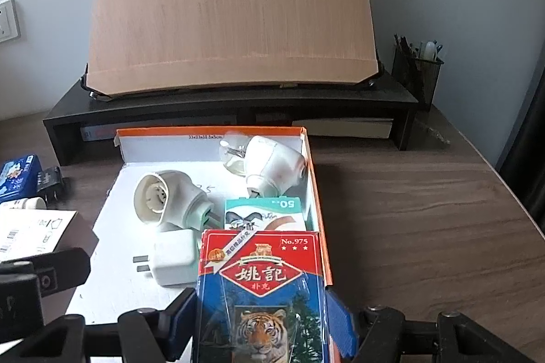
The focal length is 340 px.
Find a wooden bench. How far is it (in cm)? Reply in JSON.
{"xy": [439, 221], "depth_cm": 33.3}
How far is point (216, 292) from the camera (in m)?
0.134
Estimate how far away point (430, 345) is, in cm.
8.5
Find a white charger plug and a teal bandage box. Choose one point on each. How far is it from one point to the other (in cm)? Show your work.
White charger plug: pixel (175, 262), depth: about 26.0 cm
Teal bandage box: pixel (270, 212), depth: about 29.5 cm
Difference in the image plane: about 8.6 cm
Depth difference = 29.5 - 26.0 = 3.5 cm
Distance = sqrt(difference in the image plane^2 + depth difference^2) = sqrt(8.6^2 + 3.5^2) = 9.3 cm
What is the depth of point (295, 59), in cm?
38.1
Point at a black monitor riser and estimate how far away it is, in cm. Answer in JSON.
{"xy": [229, 112], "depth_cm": 38.8}
